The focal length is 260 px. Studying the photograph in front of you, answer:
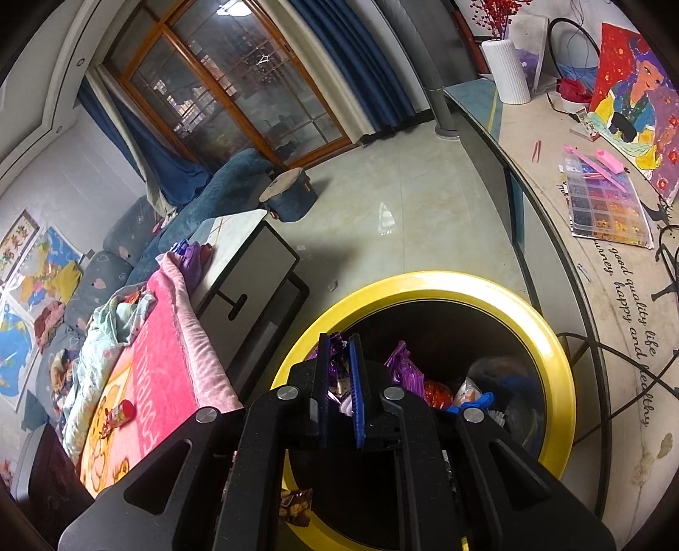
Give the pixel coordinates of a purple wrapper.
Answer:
(338, 343)

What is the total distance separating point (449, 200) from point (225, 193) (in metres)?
1.498

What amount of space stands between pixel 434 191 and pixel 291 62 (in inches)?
64.65

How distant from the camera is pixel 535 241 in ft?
1.276

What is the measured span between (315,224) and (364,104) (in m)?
0.924

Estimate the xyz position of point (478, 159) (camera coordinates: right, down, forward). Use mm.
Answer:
(470, -399, 713)

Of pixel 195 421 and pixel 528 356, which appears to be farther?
pixel 528 356

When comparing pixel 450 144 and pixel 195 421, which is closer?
pixel 195 421

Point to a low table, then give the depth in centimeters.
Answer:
[251,271], 87.8 centimeters

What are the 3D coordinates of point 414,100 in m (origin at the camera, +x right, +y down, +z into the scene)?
(0.558, -1.292, 1.511)

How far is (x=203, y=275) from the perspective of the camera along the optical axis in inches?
31.45

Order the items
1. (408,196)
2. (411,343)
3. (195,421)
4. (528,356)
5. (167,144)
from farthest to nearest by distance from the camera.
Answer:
(167,144), (408,196), (411,343), (528,356), (195,421)

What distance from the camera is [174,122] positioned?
78.62 inches

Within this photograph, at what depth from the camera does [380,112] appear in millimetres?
1550

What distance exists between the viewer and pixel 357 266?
1082 millimetres

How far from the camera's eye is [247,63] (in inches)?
61.74

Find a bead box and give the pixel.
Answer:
(607, 208)

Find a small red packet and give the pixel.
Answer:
(121,411)

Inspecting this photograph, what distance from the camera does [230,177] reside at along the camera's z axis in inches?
71.21

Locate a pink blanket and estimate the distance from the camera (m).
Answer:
(166,360), 0.314 m

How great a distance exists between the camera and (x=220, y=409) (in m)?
0.201

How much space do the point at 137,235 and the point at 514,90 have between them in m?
3.307
